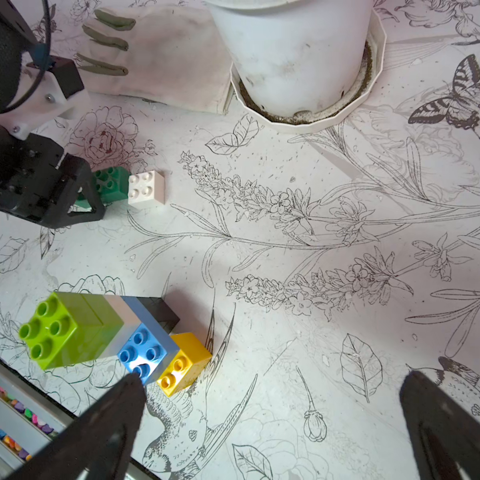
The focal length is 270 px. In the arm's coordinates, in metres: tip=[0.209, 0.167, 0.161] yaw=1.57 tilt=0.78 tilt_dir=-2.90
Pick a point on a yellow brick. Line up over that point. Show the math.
Yellow brick: pixel (183, 371)
Spot straight below the gripper: (312, 348)
Offset right in the picture ≈ -0.101 m
Offset up in the picture ≈ -0.015 m
Picture right, in the arm's axes = (cos(yaw), sin(yaw)) = (cos(1.57), sin(1.57)) = (0.001, 1.000)
Picture up, in the arm's axes = (-sin(yaw), cos(yaw)) = (-1.000, 0.001)
Move = offset right * picture right + offset up * picture up = -0.101 * (0.001, 1.000) + (-0.015) * (-1.000, 0.001) = (0.015, -0.101) m
New position = tip + move = (0.209, 0.167) + (0.015, -0.101) = (0.224, 0.066) m
Length of the move = sqrt(0.015^2 + (-0.101)^2) = 0.102 m
Lined up before moving (within 0.02 m)? 0.102 >= 0.02, so no
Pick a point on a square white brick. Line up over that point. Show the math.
Square white brick: pixel (146, 184)
Spot straight below the gripper: (312, 348)
Offset right in the picture ≈ -0.173 m
Offset up in the picture ≈ 0.154 m
Picture right, in the arm's axes = (cos(yaw), sin(yaw)) = (cos(1.57), sin(1.57)) = (0.001, 1.000)
Picture up, in the arm's axes = (-sin(yaw), cos(yaw)) = (-1.000, 0.001)
Move = offset right * picture right + offset up * picture up = -0.173 * (0.001, 1.000) + 0.154 * (-1.000, 0.001) = (-0.154, -0.173) m
New position = tip + move = (0.209, 0.167) + (-0.154, -0.173) = (0.055, -0.006) m
Length of the move = sqrt((-0.154)^2 + (-0.173)^2) = 0.232 m
Lined up before moving (within 0.02 m)? 0.232 >= 0.02, so no
